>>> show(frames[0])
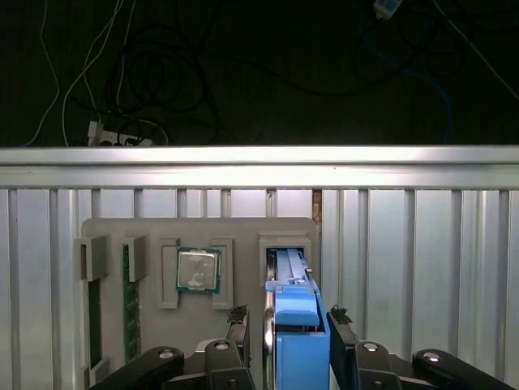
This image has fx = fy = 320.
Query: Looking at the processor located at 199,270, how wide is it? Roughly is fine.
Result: 0.04 m.
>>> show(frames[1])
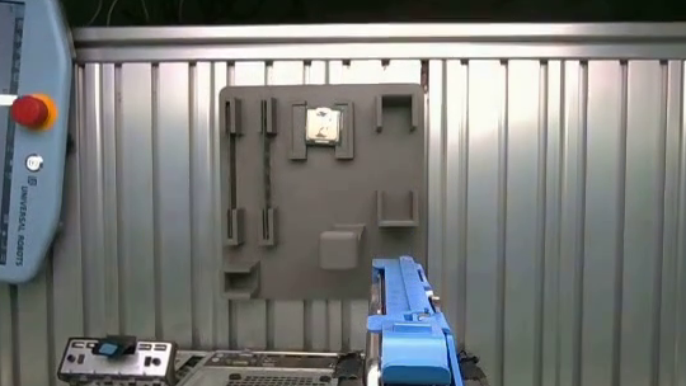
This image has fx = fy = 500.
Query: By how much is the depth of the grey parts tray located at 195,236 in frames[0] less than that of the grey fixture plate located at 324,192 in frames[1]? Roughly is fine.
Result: 0.23 m.
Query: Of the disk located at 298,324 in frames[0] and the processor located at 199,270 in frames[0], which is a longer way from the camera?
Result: The processor.
